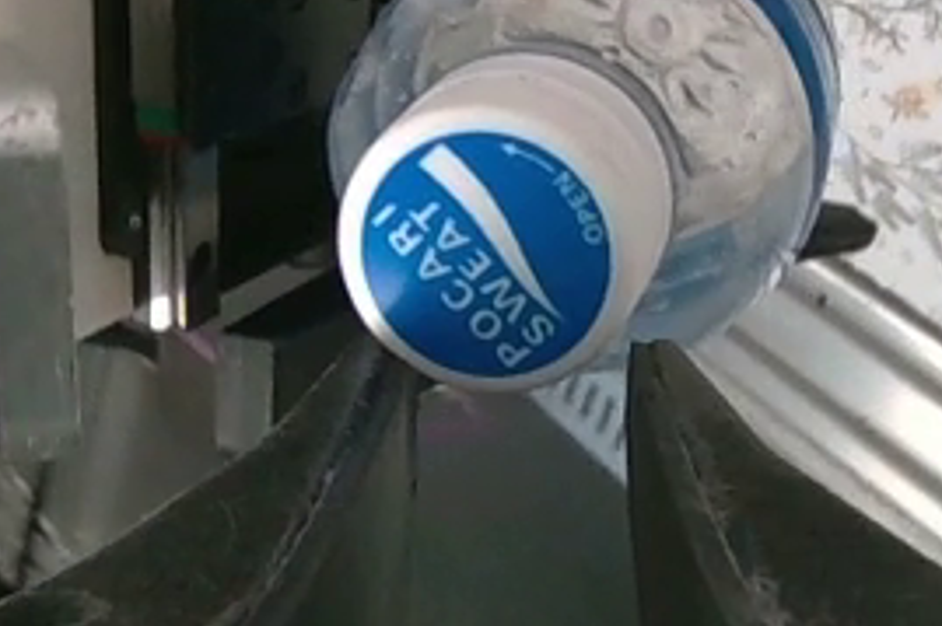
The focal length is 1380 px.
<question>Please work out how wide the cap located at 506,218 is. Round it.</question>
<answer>0.03 m</answer>
